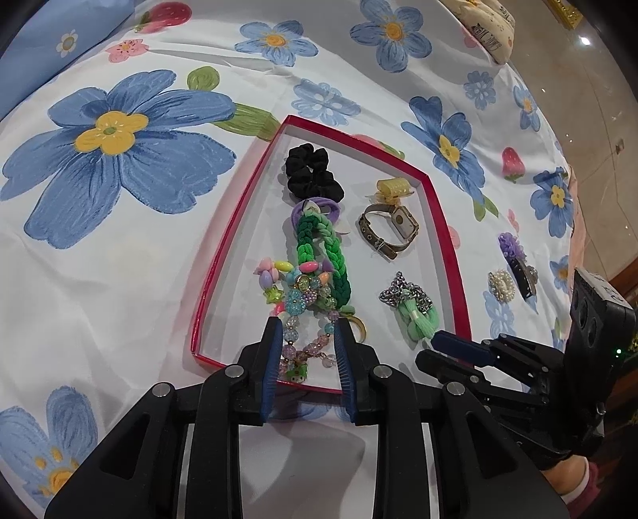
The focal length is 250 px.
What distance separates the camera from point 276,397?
4.99 inches

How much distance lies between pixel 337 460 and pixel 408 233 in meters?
0.219

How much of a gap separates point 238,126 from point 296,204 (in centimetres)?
11.9

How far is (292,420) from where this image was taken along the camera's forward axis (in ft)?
0.401

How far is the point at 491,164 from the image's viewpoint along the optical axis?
0.496m

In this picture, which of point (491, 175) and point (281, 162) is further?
point (491, 175)

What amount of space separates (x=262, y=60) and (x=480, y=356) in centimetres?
46.5

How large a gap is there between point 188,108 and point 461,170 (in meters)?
0.550

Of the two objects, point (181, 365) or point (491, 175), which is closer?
point (181, 365)

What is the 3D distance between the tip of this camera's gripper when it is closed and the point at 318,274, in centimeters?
4.8

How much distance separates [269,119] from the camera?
27.0 centimetres

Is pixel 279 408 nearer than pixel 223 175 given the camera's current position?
Yes

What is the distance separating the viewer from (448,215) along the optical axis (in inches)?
12.66

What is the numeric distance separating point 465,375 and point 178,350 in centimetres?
18.4

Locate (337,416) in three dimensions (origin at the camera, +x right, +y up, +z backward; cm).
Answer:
(1.9, -9.7, -13.3)

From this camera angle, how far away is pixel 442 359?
0.144 meters

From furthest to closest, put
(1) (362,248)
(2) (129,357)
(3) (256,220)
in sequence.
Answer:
(1) (362,248)
(3) (256,220)
(2) (129,357)

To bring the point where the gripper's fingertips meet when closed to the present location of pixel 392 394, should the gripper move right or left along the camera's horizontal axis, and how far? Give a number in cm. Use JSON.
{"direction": "right", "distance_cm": 2.6}

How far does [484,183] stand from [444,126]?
17.8cm

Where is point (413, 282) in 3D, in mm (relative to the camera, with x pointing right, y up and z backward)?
(104, -19, -224)

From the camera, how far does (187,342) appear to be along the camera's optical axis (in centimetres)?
12.8

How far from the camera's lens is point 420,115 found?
42.2 centimetres

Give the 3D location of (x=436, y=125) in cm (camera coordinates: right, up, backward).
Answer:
(29.7, 31.5, -44.5)

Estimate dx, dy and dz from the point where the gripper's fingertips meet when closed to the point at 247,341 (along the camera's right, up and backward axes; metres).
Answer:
(-0.037, -0.014, -0.012)

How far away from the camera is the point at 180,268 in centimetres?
14.7

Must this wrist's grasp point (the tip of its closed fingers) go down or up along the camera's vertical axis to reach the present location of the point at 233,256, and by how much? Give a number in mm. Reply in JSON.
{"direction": "up", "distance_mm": 39}

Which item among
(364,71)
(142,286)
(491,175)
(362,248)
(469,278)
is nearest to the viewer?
(142,286)
